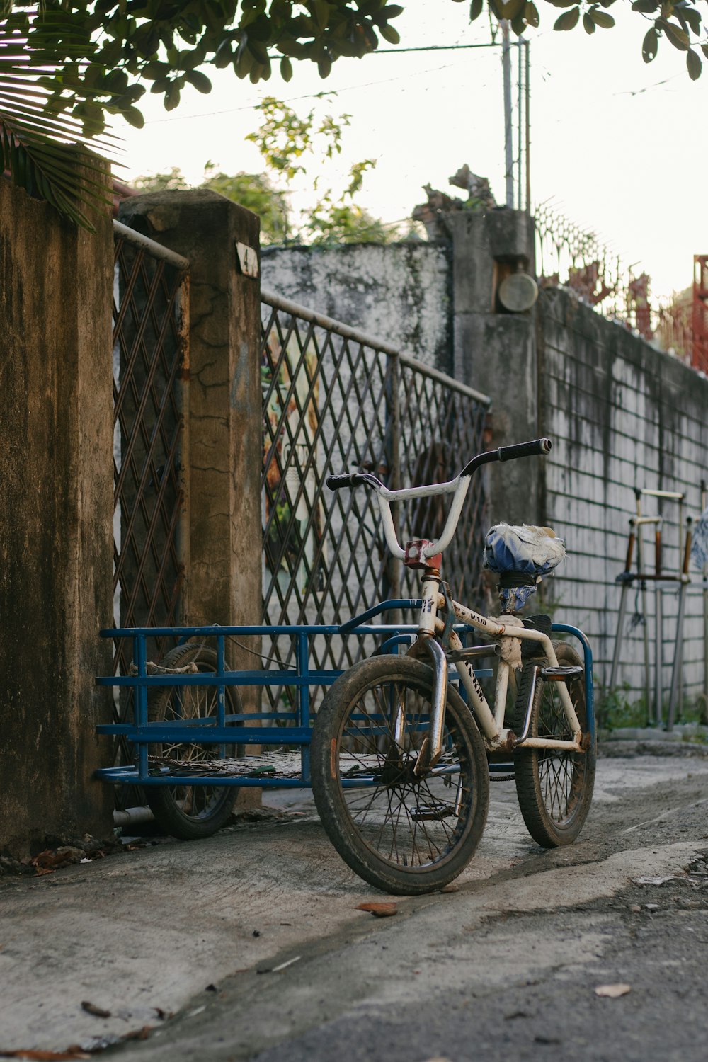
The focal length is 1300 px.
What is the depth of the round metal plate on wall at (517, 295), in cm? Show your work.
Opposite edges: (497, 292), (538, 292)
True size ~ 26.6 cm
Size in the image = 538 - 497 = 41 px
Depth = focal length * true size / size in the image = 1300 * 26.6 / 41 = 843.4 cm
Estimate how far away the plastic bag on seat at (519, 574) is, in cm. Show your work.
Opposite edges: (515, 525), (515, 614)
True size ~ 30.7 cm
Size in the image = 614 - 525 = 89 px
Depth = focal length * true size / size in the image = 1300 * 30.7 / 89 = 448.4 cm
